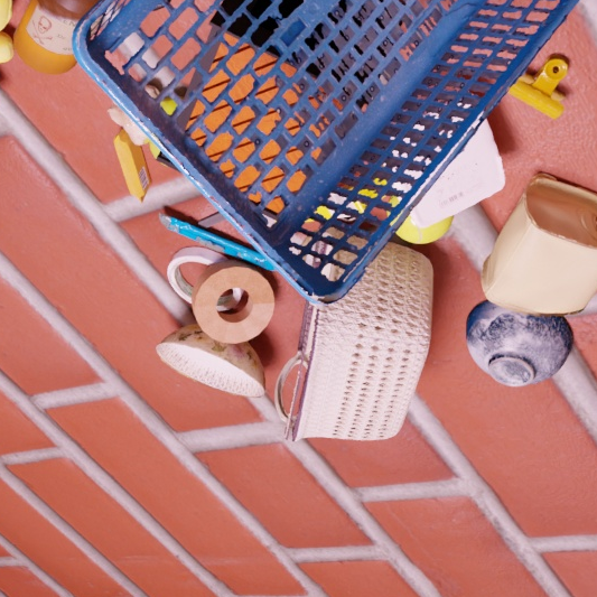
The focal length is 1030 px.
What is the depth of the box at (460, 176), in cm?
94.7
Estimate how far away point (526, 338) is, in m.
1.078
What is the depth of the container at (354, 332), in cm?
109.9
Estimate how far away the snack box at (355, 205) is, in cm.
98.3
